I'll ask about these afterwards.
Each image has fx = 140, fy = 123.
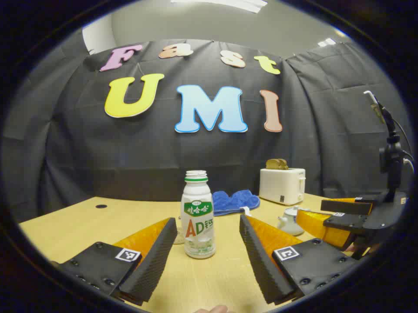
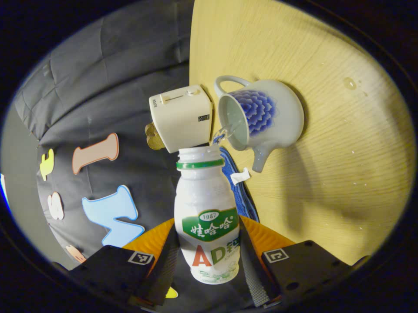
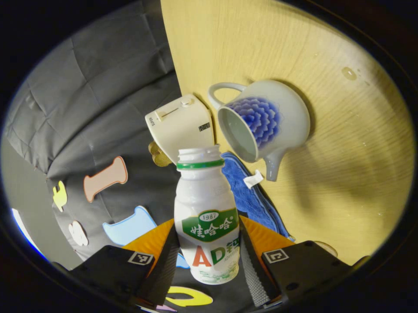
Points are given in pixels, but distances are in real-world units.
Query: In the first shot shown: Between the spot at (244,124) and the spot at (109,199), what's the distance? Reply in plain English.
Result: About 767 millimetres.
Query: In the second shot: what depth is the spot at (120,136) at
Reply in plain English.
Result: Depth: 503 millimetres.
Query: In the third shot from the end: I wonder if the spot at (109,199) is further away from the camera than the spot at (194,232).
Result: yep
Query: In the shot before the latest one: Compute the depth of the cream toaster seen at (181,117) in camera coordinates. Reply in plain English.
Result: Somewhere near 319 millimetres.
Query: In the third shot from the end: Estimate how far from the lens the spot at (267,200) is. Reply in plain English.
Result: Depth: 555 millimetres.
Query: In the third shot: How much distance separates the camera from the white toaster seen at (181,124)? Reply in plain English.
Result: The depth is 332 millimetres.
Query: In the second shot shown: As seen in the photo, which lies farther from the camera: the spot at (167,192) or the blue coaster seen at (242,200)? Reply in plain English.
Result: The spot at (167,192), it's more distant.
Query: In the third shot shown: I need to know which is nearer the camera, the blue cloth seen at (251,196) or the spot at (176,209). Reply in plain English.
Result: I'd say the spot at (176,209).
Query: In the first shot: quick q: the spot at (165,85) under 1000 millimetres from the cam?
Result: yep
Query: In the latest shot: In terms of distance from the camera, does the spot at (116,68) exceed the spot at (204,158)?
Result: yep
